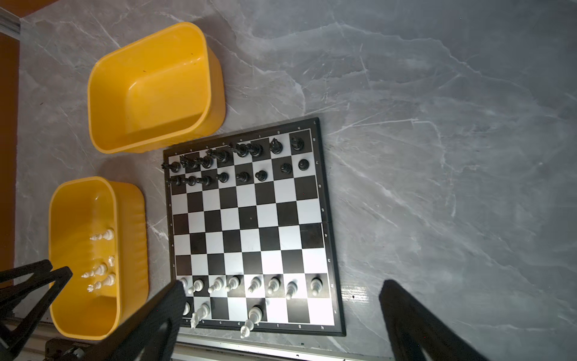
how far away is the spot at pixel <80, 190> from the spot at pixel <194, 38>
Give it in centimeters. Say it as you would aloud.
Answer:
thirty-four centimetres
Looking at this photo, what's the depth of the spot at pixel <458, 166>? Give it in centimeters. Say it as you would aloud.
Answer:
twenty-six centimetres
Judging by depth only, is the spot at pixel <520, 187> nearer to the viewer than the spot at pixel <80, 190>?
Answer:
yes
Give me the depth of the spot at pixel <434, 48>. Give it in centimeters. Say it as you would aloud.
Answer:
twenty-eight centimetres
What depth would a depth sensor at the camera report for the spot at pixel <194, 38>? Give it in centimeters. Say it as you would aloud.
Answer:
thirty-three centimetres
